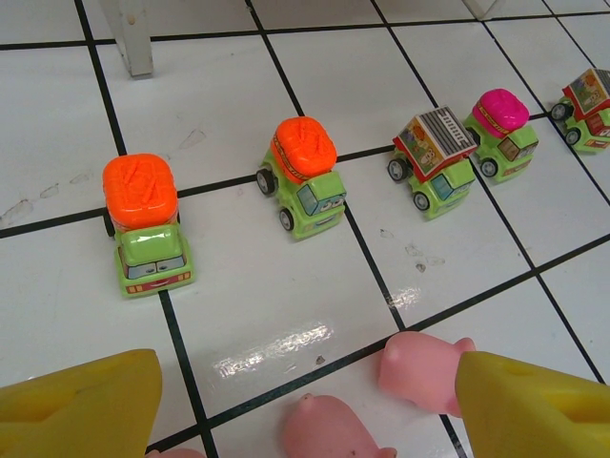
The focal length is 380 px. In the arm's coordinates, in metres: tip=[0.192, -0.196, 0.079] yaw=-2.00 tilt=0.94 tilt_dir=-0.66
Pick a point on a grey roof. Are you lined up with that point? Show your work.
Grey roof: pixel (446, 132)
Spot straight below the gripper: (255, 385)
Offset right in the image ≈ 0.086 m
Offset up in the image ≈ 0.121 m
Image right, in the arm's axes = (cos(yaw), sin(yaw)) = (cos(-2.00), sin(-2.00)) = (-0.416, -0.909)
Image up, in the arm's axes = (-sin(yaw), cos(yaw)) = (0.909, -0.416)
Move = offset right · image right + offset up · image up = 0.086 · (-0.416, -0.909) + 0.121 · (0.909, -0.416) = (0.074, -0.129) m
Target = tip + move = (0.192, -0.196) + (0.074, -0.129) = (0.266, -0.325) m
Distance to move = √(0.074² + (-0.129)²) = 0.149 m
Lined up (within 0.02 m)? 0.149 ≥ 0.02, so no
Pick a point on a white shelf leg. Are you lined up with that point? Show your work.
White shelf leg: pixel (129, 33)
Spot straight below the gripper: (255, 385)
Offset right in the image ≈ -0.073 m
Offset up in the image ≈ 0.148 m
Image right, in the arm's axes = (cos(yaw), sin(yaw)) = (cos(-2.00), sin(-2.00)) = (-0.416, -0.909)
Image up, in the arm's axes = (-sin(yaw), cos(yaw)) = (0.909, -0.416)
Move = offset right · image right + offset up · image up = -0.073 · (-0.416, -0.909) + 0.148 · (0.909, -0.416) = (0.165, 0.005) m
Target = tip + move = (0.192, -0.196) + (0.165, 0.005) = (0.357, -0.191) m
Distance to move = √(0.165² + 0.005²) = 0.165 m
Lined up (within 0.02 m)? 0.165 ≥ 0.02, so no
